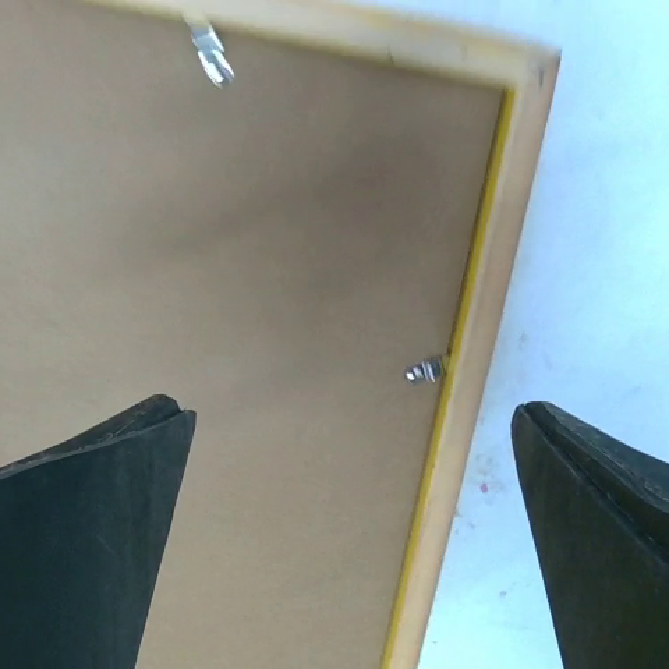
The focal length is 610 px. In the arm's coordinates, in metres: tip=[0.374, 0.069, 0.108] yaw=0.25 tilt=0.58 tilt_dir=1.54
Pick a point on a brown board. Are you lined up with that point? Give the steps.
Brown board: at (82, 233)
Where the gripper would land: (303, 301)
Offset right in the image ≈ -0.081 m
Offset up in the image ≈ 0.029 m
Image right, in the arm's axes = (cos(yaw), sin(yaw)) = (cos(0.25), sin(0.25)) = (0.969, 0.247)
Image up, in the arm's axes = (-sin(yaw), cos(yaw)) = (-0.247, 0.969)
Move = offset right · image right + offset up · image up = -0.081 · (0.969, 0.247) + 0.029 · (-0.247, 0.969) = (-0.086, 0.008) m
New position = tip + move = (0.374, 0.069) + (-0.086, 0.008) = (0.288, 0.077) m
Length of the move = √((-0.086)² + 0.008²) = 0.086 m
Lined up (within 0.02 m)? 0.086 ≥ 0.02, so no
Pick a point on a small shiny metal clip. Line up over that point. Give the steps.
Small shiny metal clip: at (209, 48)
Where the gripper would land: (303, 301)
Offset right in the image ≈ -0.032 m
Offset up in the image ≈ 0.093 m
Image right, in the arm's axes = (cos(yaw), sin(yaw)) = (cos(0.25), sin(0.25)) = (0.969, 0.247)
Image up, in the arm's axes = (-sin(yaw), cos(yaw)) = (-0.247, 0.969)
Move = offset right · image right + offset up · image up = -0.032 · (0.969, 0.247) + 0.093 · (-0.247, 0.969) = (-0.054, 0.082) m
New position = tip + move = (0.374, 0.069) + (-0.054, 0.082) = (0.320, 0.151) m
Length of the move = √((-0.054)² + 0.082²) = 0.098 m
Lined up to begin with (within 0.02 m)? 0.098 ≥ 0.02, so no
